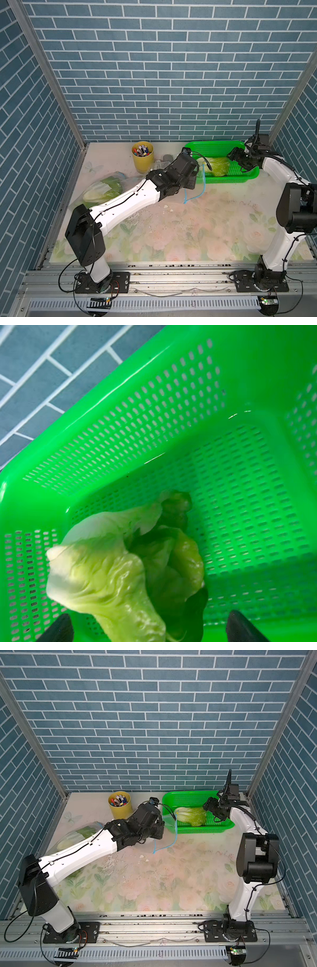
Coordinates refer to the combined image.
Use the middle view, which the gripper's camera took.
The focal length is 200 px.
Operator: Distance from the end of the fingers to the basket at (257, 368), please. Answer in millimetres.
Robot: 202
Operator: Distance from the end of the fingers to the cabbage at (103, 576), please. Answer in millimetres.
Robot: 61
